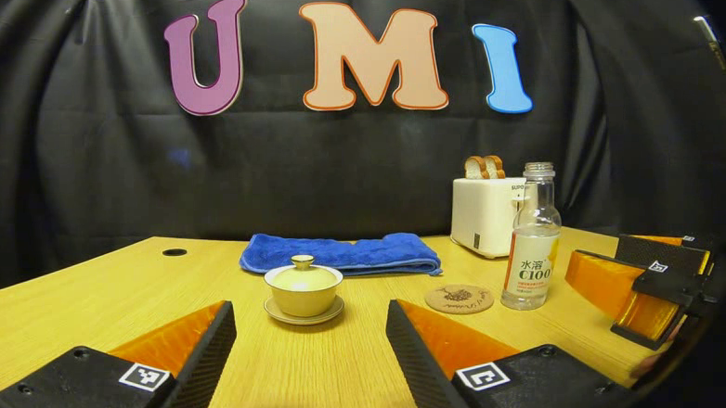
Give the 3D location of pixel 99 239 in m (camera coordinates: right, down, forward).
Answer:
(-0.658, 0.129, 0.534)

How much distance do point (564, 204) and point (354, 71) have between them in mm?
702

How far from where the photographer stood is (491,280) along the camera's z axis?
1.360ft

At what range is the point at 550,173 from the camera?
29.5 cm

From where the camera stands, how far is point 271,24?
0.552m

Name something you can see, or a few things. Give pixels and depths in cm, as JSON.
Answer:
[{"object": "folded blue towel", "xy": [341, 254], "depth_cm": 46.4}, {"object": "bottle", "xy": [531, 240], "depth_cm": 29.4}, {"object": "pale yellow teacup", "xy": [303, 291], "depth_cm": 28.1}]

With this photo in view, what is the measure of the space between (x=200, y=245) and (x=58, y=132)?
1.633 ft

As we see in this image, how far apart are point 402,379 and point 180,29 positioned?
861 millimetres

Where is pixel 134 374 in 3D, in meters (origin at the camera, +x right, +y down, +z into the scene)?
(-0.067, 0.065, 0.058)

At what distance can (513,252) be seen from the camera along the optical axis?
31.2 cm

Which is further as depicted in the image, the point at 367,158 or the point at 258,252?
the point at 367,158

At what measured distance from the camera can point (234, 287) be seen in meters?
0.391

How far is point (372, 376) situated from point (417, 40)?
0.730 meters

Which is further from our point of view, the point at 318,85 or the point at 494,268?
the point at 318,85

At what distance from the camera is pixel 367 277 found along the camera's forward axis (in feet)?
1.508

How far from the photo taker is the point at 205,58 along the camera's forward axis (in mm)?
537

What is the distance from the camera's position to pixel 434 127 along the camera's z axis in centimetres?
65.7

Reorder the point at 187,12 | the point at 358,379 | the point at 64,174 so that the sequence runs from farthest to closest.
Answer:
the point at 187,12 > the point at 64,174 > the point at 358,379
